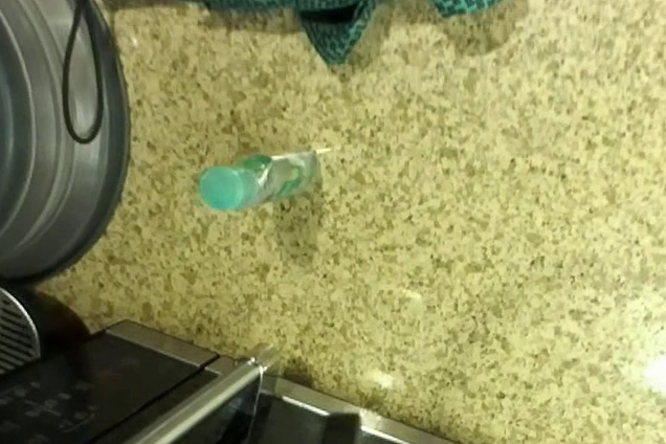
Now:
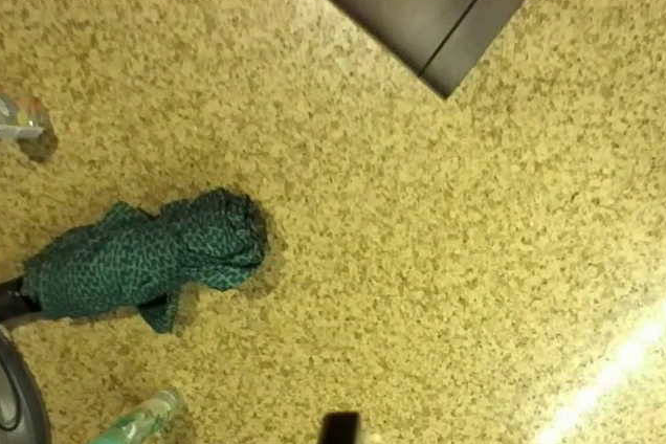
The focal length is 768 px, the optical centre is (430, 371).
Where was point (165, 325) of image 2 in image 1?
[339, 52]
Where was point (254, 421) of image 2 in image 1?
[406, 227]
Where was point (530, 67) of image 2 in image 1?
out of view
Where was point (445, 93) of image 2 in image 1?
out of view
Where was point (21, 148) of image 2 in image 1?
out of view
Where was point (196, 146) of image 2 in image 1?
out of view
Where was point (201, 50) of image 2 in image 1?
out of view
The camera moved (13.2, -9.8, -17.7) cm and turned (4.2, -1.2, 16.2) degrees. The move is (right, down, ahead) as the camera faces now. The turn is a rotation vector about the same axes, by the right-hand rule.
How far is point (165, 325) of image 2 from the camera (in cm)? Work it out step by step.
In image 1: (339, 52)
Lens distortion: small
Corrected for the turn = (339, 52) rotated by (-4.2, 1.2, -16.2) degrees = (282, 151)
Parallax in y = 151 − 325 = -174 px
Pixels from centre = 151 − 371 = -220 px
Depth = (focal length × move down − pixels from centre × move ahead) / parallax = (768 × (-9.8) − (-220) × (-17.7)) / (-174) = (-7526.4 − 3894) / (-174) = -11420.4 / (-174) = 65.6 cm
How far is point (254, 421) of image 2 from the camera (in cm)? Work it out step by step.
In image 1: (406, 227)
Lens distortion: small
Corrected for the turn = (406, 227) rotated by (-4.2, 1.2, -16.2) degrees = (391, 294)
Parallax in x = 391 − 254 = 137 px
Pixels from centre = 391 − 430 = -39 px
Depth = (focal length × move right − pixels from centre × move ahead) / parallax = (768 × 13.2 − (-39) × (-17.7)) / 137 = (10137.6 − 690.3) / 137 = 9447.3 / 137 = 69.0 cm
